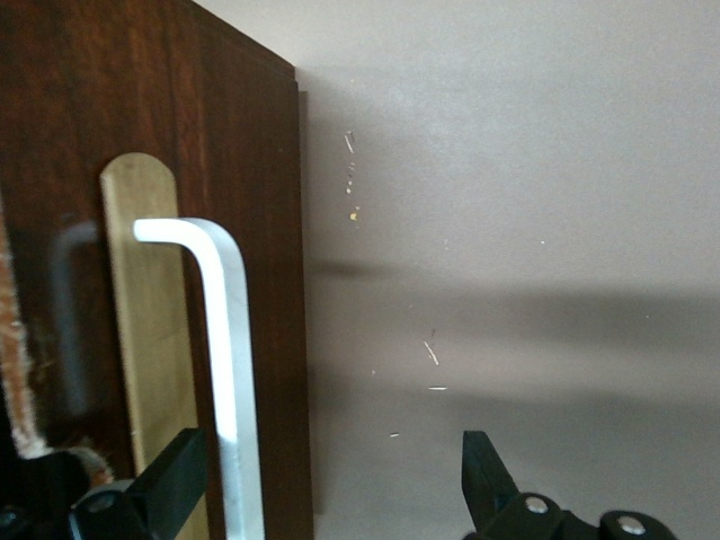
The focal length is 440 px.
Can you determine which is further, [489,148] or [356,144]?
[356,144]

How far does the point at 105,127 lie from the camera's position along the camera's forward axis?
0.13 m

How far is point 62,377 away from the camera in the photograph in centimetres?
11.9

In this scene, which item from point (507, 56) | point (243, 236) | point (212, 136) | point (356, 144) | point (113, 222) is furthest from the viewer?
point (356, 144)

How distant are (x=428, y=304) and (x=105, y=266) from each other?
0.615 ft

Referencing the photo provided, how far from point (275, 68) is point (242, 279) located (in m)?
0.16

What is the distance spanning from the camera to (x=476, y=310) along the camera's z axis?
266mm

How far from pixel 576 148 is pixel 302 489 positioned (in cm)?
27.6

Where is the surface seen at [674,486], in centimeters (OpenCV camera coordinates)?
(18.1, 12.5, 24.7)

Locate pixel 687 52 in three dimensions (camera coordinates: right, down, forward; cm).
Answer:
(16.2, -10.7, 21.5)

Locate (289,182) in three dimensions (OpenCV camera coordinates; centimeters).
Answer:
(-4.3, -5.3, 26.4)

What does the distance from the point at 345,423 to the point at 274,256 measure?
135 mm

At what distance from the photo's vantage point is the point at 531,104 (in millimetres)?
239

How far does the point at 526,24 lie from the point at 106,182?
0.22m

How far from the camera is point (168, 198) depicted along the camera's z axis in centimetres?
15.2

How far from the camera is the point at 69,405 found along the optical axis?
121 mm

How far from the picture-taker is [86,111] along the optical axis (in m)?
0.13

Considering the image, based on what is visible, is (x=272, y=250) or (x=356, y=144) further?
(x=356, y=144)

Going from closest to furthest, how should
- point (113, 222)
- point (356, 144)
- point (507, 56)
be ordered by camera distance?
point (113, 222) → point (507, 56) → point (356, 144)

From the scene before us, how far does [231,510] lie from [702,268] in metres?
0.25

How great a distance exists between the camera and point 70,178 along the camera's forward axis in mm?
121

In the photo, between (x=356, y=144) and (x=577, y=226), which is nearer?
(x=577, y=226)

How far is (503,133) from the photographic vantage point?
9.67 inches
